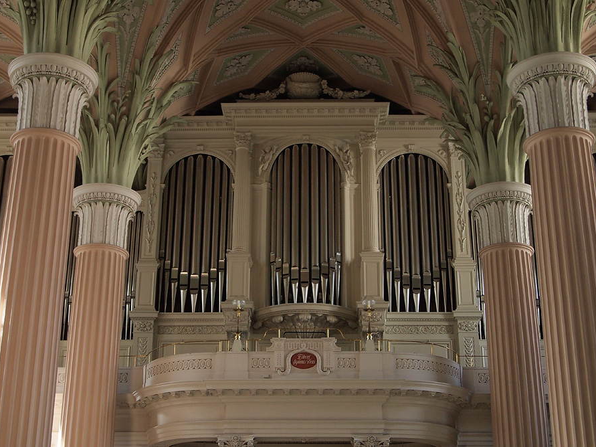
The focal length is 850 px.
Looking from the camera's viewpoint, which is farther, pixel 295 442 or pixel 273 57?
pixel 273 57

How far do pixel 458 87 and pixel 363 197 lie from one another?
5224 mm

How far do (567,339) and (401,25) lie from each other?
34.4 feet

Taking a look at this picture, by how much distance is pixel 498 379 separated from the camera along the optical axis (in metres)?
15.7

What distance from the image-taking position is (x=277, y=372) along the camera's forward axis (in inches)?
650

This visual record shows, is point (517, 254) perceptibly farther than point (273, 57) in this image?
No

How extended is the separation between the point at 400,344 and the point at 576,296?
9.11 meters

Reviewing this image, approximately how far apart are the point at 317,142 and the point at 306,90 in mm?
1531

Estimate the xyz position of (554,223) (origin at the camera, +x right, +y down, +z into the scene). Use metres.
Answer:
(3.61, 0.00, 11.95)

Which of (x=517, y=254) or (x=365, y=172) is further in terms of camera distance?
(x=365, y=172)

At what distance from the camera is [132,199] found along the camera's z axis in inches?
684

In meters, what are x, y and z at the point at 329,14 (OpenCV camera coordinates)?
(0.78, -5.22, 21.25)

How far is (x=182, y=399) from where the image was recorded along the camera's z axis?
16.7m

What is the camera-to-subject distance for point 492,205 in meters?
16.7

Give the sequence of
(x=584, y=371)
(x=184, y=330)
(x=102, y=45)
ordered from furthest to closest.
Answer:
(x=184, y=330) → (x=102, y=45) → (x=584, y=371)

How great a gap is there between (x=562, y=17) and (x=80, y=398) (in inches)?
415

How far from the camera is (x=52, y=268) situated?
11913mm

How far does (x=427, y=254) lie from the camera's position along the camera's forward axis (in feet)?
69.0

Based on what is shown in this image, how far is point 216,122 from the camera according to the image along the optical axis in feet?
74.0

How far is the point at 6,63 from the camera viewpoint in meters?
20.5

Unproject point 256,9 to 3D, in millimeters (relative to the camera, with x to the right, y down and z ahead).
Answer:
(-988, -5107, 20283)

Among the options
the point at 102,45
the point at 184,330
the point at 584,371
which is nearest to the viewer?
the point at 584,371

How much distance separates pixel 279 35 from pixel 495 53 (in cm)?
705
